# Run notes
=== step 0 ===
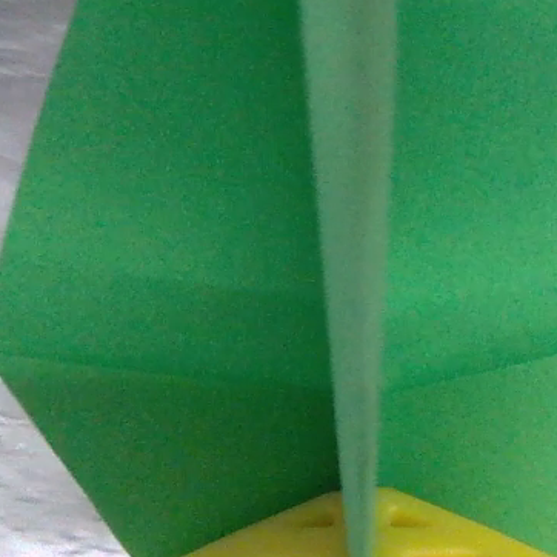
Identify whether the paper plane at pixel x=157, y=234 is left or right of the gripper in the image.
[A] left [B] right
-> [A] left
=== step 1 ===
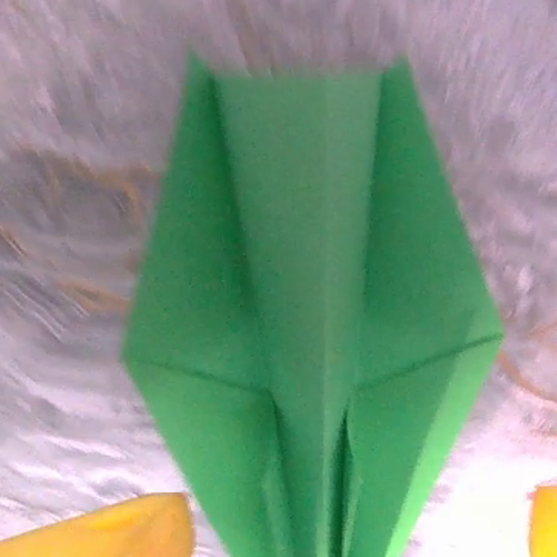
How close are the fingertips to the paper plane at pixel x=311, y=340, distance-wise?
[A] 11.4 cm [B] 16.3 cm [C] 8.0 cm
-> [C] 8.0 cm
